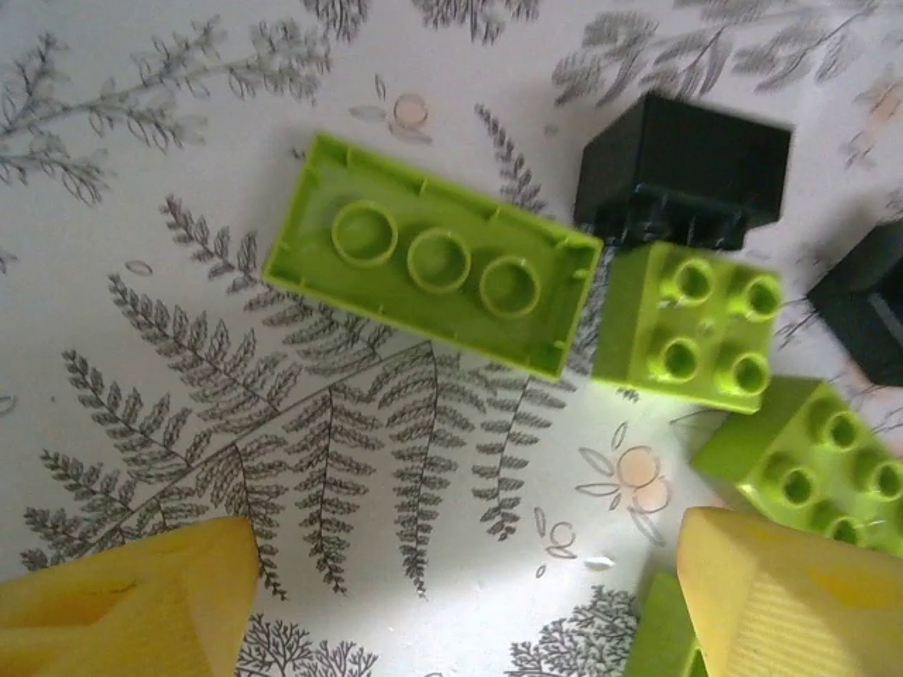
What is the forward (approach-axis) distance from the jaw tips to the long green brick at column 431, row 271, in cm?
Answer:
4.1 cm
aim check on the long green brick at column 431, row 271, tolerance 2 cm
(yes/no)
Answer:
no
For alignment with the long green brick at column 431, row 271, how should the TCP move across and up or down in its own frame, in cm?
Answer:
0.7 cm left, 3.4 cm up
